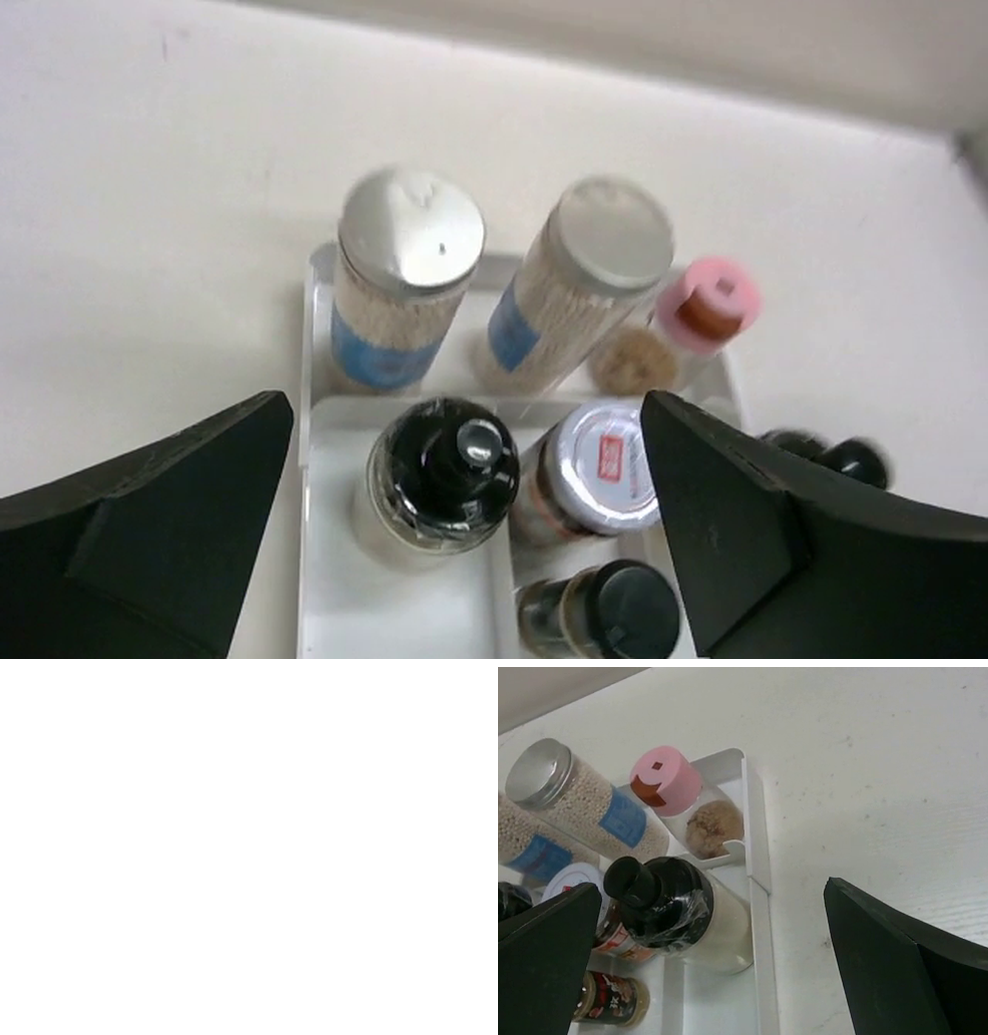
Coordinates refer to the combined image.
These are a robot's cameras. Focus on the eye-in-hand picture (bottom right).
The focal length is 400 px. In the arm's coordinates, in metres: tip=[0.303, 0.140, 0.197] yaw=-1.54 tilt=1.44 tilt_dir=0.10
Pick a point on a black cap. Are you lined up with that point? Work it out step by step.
Black cap: at (673, 907)
Going straight down, the gripper lands at: (827, 979)
Offset right in the picture: about -0.055 m
Offset up in the picture: about 0.024 m
Picture right, in the arm's axes = (cos(yaw), sin(yaw)) = (cos(-1.54), sin(-1.54)) = (0.031, -1.000)
Picture up, in the arm's axes = (-sin(yaw), cos(yaw)) = (1.000, 0.031)
Move = offset right * picture right + offset up * picture up = -0.055 * (0.031, -1.000) + 0.024 * (1.000, 0.031) = (0.022, 0.056) m
Goal = tip + move = (0.303, 0.140) + (0.022, 0.056) = (0.325, 0.196) m
Distance to move = sqrt(0.022^2 + 0.056^2) = 0.060 m
Lined up (within 0.02 m)? 0.060 >= 0.02, so no
